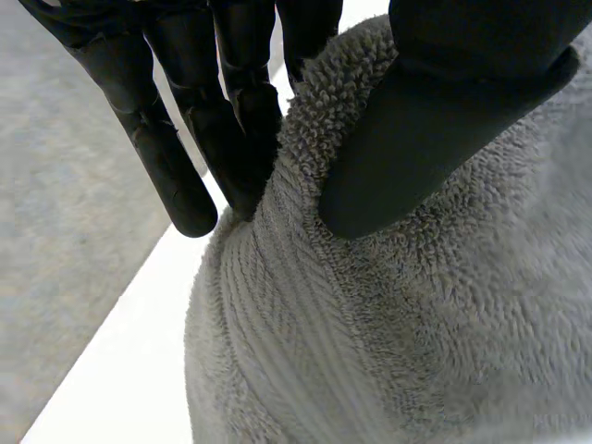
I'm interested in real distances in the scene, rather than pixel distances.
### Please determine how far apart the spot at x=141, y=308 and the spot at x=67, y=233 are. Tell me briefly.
It comes to 164 mm.

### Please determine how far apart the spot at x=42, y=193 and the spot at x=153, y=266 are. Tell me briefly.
It comes to 191 mm.

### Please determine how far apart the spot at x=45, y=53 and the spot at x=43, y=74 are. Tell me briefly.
It comes to 30 mm.

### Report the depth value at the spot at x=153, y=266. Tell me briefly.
596 mm or so.

